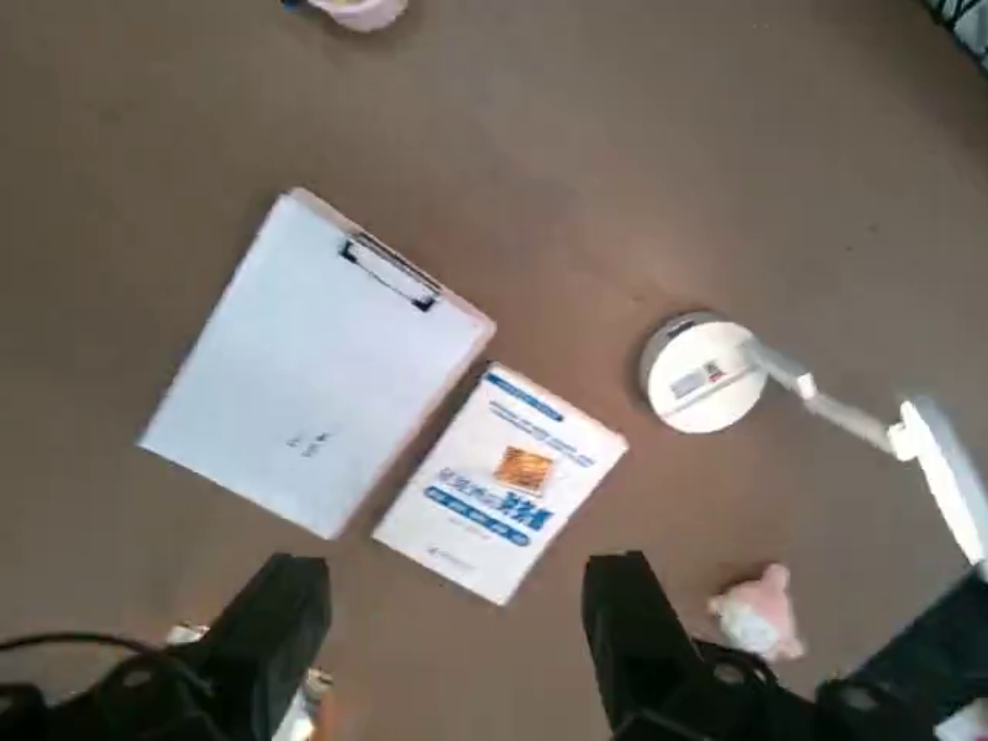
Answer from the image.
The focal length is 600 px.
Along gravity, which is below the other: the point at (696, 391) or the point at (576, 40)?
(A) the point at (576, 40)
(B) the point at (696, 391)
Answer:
A
